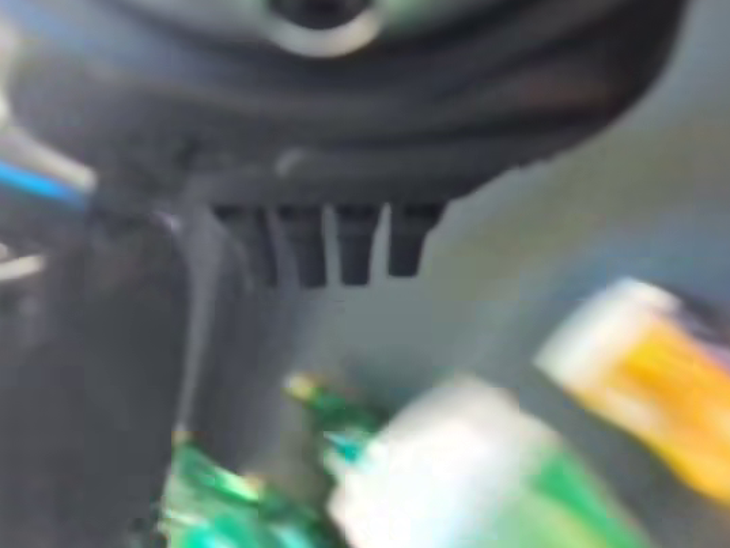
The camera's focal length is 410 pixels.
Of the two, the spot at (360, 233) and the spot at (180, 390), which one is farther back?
the spot at (360, 233)
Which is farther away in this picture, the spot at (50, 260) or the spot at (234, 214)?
the spot at (234, 214)
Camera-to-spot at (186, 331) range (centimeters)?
7.6 cm
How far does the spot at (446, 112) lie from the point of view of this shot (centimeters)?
5.9 cm
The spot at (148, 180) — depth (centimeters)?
6.3 cm
